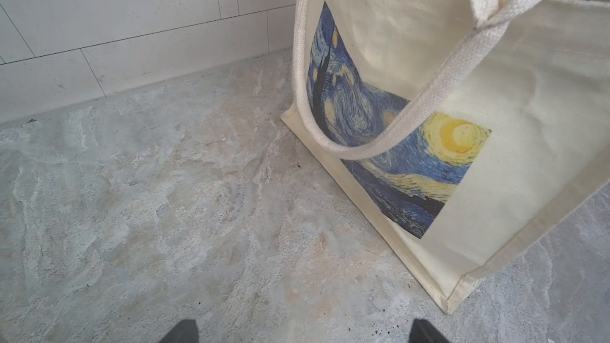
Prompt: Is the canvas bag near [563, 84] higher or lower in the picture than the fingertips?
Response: In the picture, the canvas bag near [563, 84] appears higher than the fingertips.

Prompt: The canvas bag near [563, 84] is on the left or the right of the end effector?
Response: Looks like right.

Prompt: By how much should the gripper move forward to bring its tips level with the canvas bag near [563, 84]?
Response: Close to 9.6 centimetres.

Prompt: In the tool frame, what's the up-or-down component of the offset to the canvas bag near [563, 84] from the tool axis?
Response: Estimate: 5.5 centimetres up.

